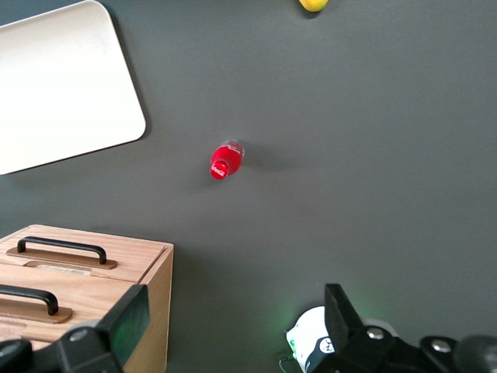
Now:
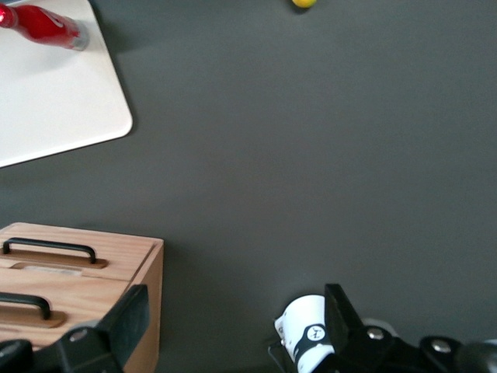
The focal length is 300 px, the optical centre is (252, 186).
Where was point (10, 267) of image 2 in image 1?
[23, 265]
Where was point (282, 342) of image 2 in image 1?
[294, 355]
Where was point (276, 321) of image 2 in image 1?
[287, 333]
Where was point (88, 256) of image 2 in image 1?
[99, 256]
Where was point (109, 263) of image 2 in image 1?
[118, 264]
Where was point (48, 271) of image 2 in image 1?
[59, 270]
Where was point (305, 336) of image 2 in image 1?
[317, 348]
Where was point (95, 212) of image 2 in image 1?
[107, 215]
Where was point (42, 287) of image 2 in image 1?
[51, 284]
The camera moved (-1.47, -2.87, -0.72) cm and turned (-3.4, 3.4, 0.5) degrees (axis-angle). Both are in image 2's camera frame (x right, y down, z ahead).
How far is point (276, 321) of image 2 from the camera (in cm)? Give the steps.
Same point in image 1: (287, 333)
Lens distortion: small
Corrected for the turn = (287, 333) rotated by (3.4, -3.4, -0.5) degrees = (270, 311)
Shift in y = 311 - 321 = -10 px
Pixels from centre = 311 - 186 = 125 px
Depth = (focal length * move down - pixels from centre * move ahead) / shift = (300 * (-2.87) - 125 * (-0.72)) / (-10) = (-861 - (-90)) / (-10) = -771 / (-10) = 77.1 cm
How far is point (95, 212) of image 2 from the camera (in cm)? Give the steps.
Same point in image 1: (107, 215)
Lens distortion: small
Corrected for the turn = (107, 215) rotated by (3.4, -3.4, -0.5) degrees = (85, 199)
Shift in y = 199 - 212 = -13 px
Pixels from centre = 199 - 186 = 13 px
Depth = (focal length * move down - pixels from centre * move ahead) / shift = (300 * (-2.87) - 13 * (-0.72)) / (-13) = (-861 - (-9.36)) / (-13) = -851.64 / (-13) = 65.5 cm
